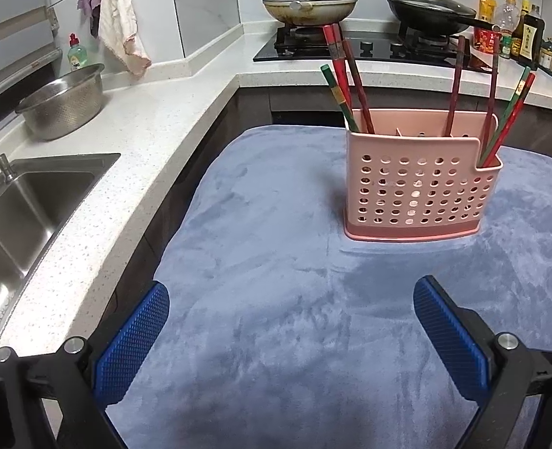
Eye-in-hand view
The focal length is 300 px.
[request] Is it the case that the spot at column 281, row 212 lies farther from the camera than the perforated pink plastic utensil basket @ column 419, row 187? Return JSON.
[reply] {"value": true}
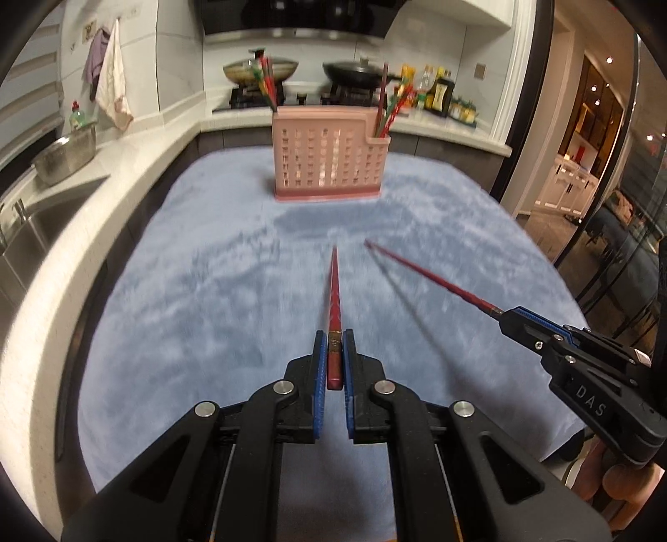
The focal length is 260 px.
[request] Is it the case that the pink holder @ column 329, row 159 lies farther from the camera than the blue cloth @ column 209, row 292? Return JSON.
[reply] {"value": true}
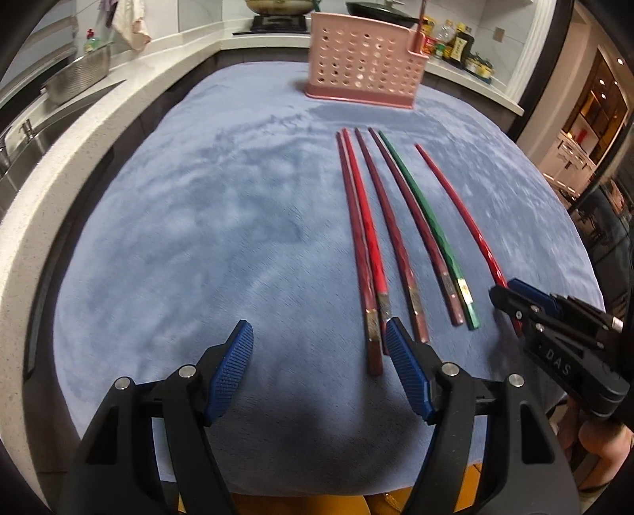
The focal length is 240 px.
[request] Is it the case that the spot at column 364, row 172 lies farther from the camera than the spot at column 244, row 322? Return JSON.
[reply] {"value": true}
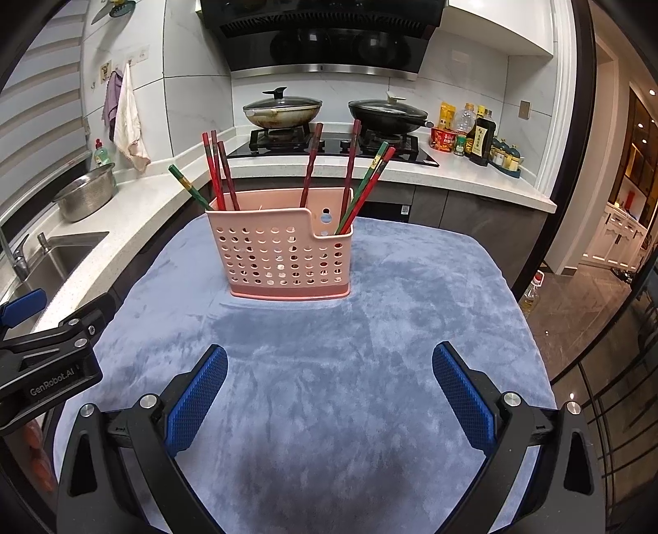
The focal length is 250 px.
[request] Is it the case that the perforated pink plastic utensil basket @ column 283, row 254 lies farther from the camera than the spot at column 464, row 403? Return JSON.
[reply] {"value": true}
